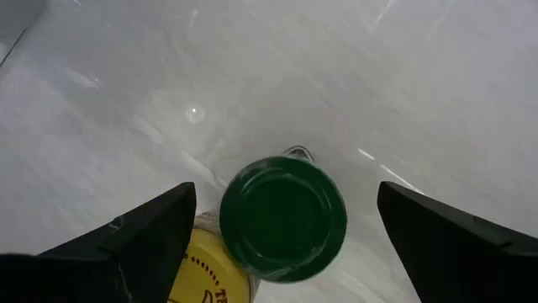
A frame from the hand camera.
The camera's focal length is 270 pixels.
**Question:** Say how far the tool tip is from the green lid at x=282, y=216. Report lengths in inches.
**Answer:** ~0.6 in

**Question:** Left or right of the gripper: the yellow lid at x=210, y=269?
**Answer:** left

